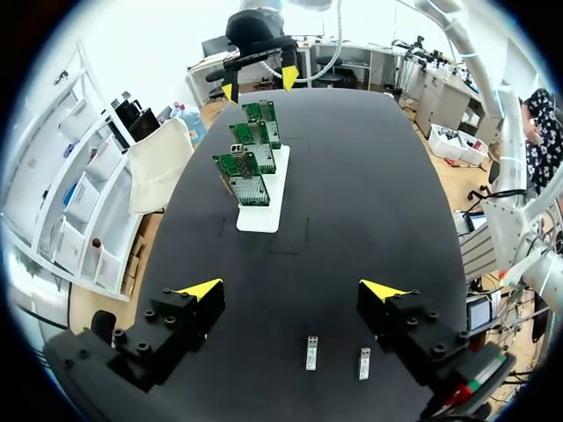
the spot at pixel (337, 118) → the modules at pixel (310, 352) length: 22.9 inches
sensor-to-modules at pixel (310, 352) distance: 8.4 inches
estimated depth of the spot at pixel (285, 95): 24.2 inches
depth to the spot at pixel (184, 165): 42.6 inches
